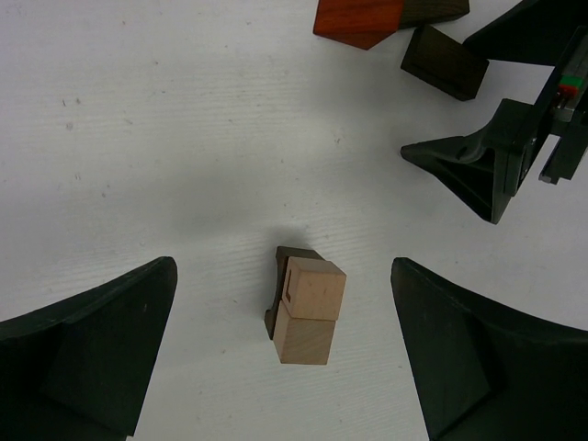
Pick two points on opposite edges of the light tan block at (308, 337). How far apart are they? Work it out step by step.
True size ≈ 3.6 cm
Endpoints: (275, 331), (331, 341)
Size in the image = √((331 - 275)² + (341 - 331)²) = 57 px
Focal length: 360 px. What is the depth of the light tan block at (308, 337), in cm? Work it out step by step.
Depth = focal length × true size / size in the image = 360 × 3.6 / 57 = 22.7 cm
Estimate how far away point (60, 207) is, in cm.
22.4
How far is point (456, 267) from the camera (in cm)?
31.2
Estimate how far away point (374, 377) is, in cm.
30.8
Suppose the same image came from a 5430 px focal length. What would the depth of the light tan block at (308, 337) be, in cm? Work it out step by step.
Depth = focal length × true size / size in the image = 5430 × 3.6 / 57 = 342.9 cm
